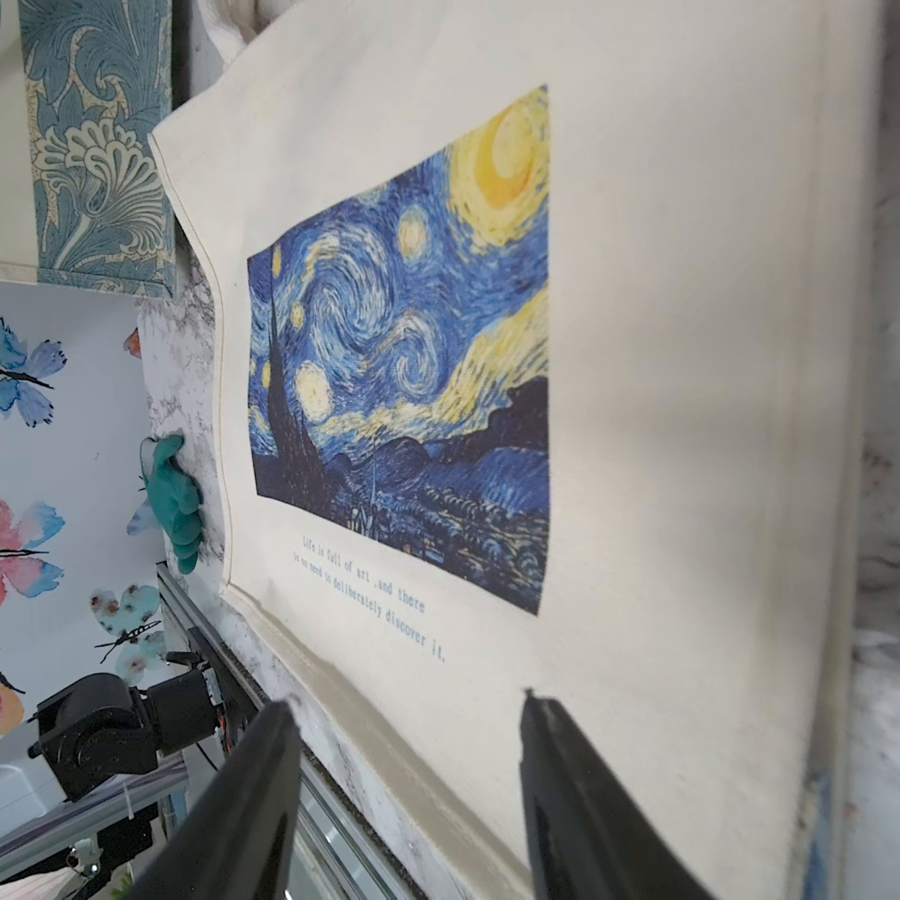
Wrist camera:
Which vertical direction in the image takes the gripper toward the canvas bag at [10, 189], down or up?
Up
Which sideways direction is toward the canvas bag at [10, 189] for the gripper, left or right?
Left
